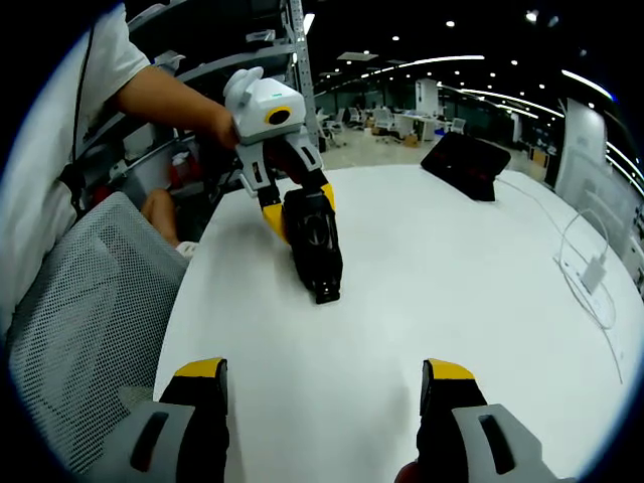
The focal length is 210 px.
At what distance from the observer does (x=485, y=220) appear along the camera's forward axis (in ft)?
0.94

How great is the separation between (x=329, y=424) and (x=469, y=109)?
6.14 metres

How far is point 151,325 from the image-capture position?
0.19 metres

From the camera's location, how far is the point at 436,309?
0.587 ft

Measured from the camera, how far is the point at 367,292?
205 mm

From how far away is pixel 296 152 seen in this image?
0.762 feet

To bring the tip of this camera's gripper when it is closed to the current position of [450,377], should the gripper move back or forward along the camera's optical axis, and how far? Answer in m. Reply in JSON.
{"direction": "back", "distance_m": 0.047}

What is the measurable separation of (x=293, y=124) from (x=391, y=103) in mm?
5823

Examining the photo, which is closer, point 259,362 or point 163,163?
point 259,362

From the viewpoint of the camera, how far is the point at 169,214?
2.470 ft

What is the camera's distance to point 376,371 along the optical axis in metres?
0.14

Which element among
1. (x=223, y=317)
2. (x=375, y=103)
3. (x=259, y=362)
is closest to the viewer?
(x=259, y=362)

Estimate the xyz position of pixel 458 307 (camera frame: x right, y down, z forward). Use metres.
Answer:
(0.131, 0.051, 0.176)

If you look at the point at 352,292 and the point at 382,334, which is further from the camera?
the point at 352,292

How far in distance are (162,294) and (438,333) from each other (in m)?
0.33

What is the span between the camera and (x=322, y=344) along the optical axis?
0.17 m

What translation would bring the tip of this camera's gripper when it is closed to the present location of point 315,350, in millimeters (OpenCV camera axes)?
(-12, 17, 38)

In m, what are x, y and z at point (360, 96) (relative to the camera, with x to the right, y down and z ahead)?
(0.911, -4.042, 4.232)

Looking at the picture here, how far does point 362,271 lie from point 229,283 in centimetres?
15.4

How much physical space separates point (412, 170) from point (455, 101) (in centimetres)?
560.2

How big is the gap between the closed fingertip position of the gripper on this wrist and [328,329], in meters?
0.05

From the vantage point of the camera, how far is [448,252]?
237 millimetres

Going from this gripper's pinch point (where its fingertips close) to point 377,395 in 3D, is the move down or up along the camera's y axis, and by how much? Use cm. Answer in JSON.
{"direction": "down", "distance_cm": 4.1}

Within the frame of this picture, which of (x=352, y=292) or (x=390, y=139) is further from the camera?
(x=390, y=139)

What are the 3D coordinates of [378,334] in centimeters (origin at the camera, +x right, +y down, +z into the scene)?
(4.6, 6.7, 16.9)

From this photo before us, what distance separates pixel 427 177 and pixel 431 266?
0.31 meters

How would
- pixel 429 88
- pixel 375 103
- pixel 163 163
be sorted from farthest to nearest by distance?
1. pixel 375 103
2. pixel 429 88
3. pixel 163 163
